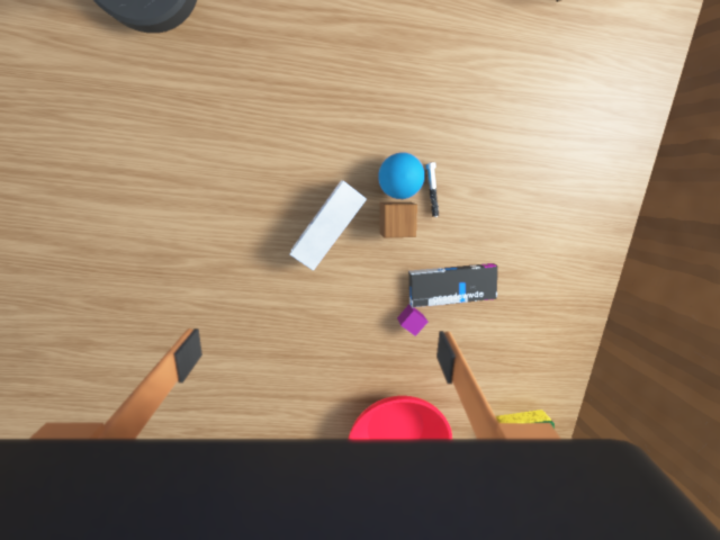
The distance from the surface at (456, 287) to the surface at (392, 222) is 10.5 cm.
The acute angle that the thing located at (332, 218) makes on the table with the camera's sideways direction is 53 degrees.
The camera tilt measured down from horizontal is 74 degrees.
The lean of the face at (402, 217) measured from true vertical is 90 degrees.
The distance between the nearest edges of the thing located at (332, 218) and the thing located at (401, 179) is 1.8 cm.
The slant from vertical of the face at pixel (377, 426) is 90 degrees.
